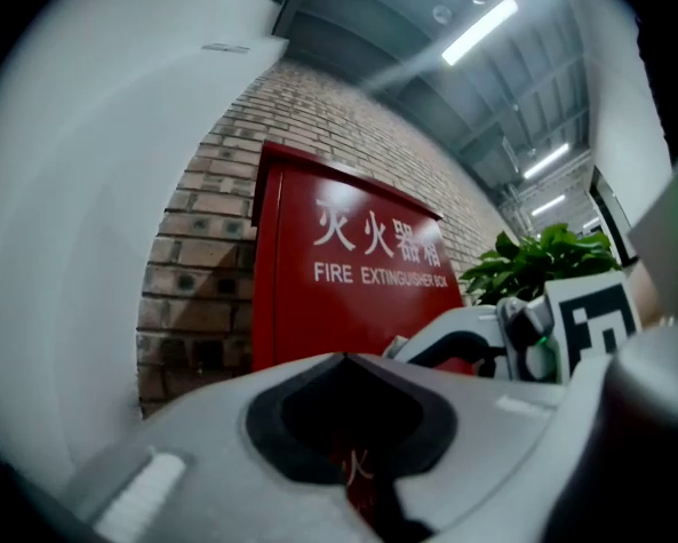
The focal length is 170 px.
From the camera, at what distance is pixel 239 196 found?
34.5cm

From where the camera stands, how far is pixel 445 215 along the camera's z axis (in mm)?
882

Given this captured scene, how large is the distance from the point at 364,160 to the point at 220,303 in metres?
0.73

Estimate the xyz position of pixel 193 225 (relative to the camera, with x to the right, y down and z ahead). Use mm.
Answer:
(-289, -91, 276)

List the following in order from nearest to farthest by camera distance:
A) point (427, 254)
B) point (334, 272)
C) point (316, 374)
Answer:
1. point (316, 374)
2. point (334, 272)
3. point (427, 254)

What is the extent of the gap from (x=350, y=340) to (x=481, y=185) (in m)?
3.85

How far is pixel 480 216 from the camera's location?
4.841 ft

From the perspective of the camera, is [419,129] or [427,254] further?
[419,129]

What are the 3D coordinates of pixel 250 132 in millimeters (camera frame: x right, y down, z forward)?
(-280, -448, 423)

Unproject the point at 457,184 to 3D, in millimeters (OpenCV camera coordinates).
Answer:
(1181, -858, 1406)

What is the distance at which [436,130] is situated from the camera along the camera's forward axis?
191.4cm

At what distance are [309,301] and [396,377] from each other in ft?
0.30

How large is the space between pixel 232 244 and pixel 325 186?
230mm

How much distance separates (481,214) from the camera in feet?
5.12

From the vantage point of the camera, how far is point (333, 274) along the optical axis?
16.3 cm

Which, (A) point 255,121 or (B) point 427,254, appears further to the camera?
(A) point 255,121

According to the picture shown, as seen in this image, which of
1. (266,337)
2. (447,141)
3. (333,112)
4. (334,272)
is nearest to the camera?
(266,337)

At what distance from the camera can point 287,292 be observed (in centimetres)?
13.7

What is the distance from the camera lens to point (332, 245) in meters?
0.17

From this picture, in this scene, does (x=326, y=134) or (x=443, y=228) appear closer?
(x=326, y=134)

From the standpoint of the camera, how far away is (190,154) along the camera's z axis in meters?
0.30

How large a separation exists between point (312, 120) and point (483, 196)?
3.04 m

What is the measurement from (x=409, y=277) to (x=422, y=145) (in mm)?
1744
